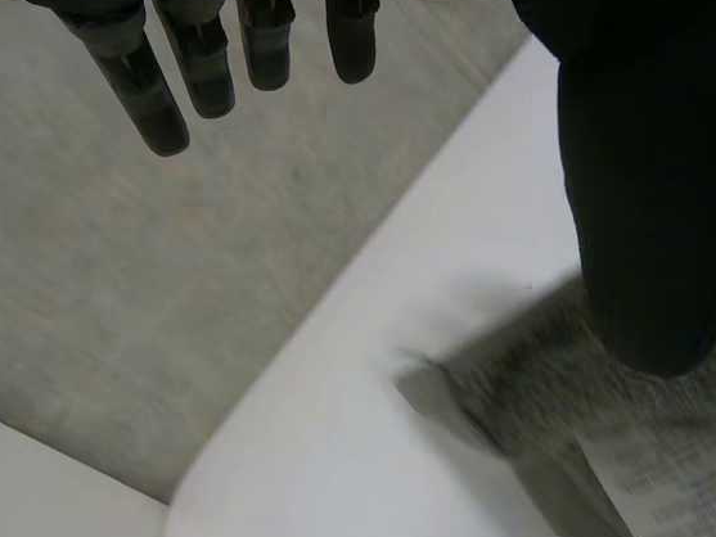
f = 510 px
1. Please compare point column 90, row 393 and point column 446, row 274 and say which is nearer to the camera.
It looks like point column 446, row 274 is nearer.
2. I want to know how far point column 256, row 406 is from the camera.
Looks like 493 mm.
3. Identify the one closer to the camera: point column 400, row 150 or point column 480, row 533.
Going with point column 480, row 533.
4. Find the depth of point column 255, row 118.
495 mm.
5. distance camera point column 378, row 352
Approximately 367 mm.
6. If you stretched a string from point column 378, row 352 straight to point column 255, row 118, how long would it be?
270 mm or so.
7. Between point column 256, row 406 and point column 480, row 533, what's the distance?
330 mm or so.
